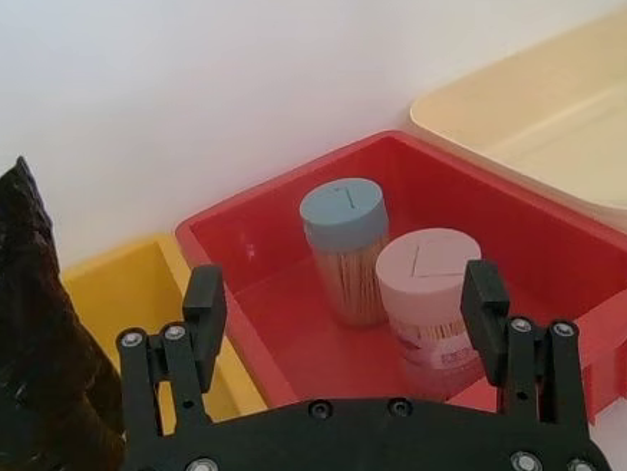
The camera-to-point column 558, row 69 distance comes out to 51 centimetres.
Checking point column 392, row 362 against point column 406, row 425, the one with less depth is point column 406, row 425.
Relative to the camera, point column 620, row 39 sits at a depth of 52 centimetres.
